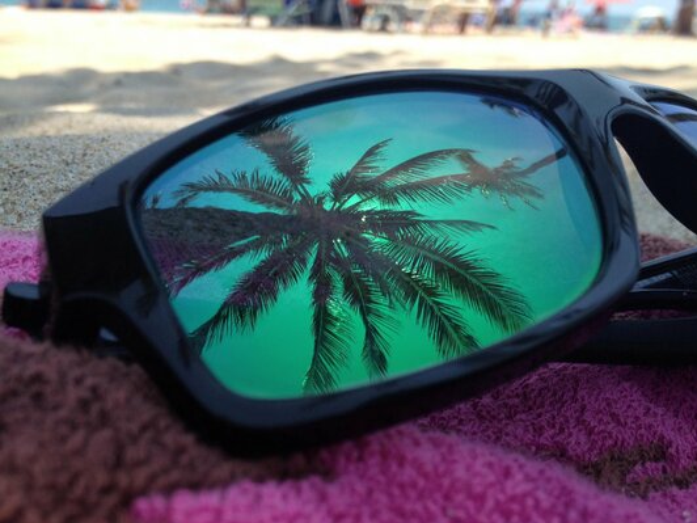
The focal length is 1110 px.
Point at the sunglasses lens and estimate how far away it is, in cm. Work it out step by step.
Position in the image: (368, 237)
Edges: (160, 273), (592, 202)
Size in pixels = √((592 - 160)² + (273 - 202)²) = 438 px
Real size ≈ 5.6 cm
Distance from the camera = focal length × real size / size in pixels = 1110 × 5.6 / 438 = 14.2 cm
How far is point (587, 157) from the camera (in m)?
0.141
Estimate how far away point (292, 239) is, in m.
0.141
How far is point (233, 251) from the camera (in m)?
0.139
